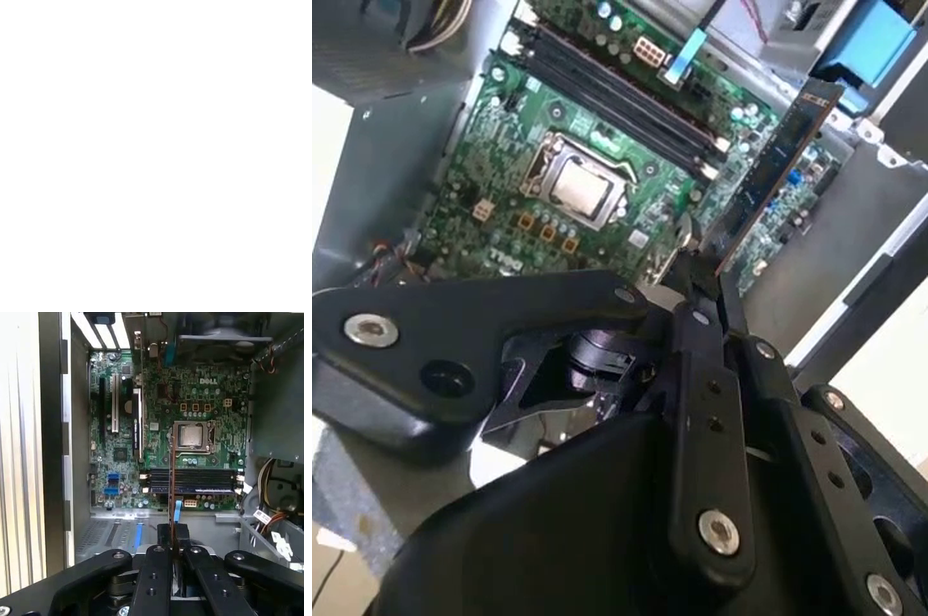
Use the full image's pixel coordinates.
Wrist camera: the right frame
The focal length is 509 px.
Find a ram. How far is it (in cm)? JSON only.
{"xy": [772, 167], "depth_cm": 15.4}
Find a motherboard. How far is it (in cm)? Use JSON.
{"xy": [497, 220], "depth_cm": 38.6}
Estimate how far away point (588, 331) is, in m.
0.102
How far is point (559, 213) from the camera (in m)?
0.386
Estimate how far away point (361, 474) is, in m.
0.061
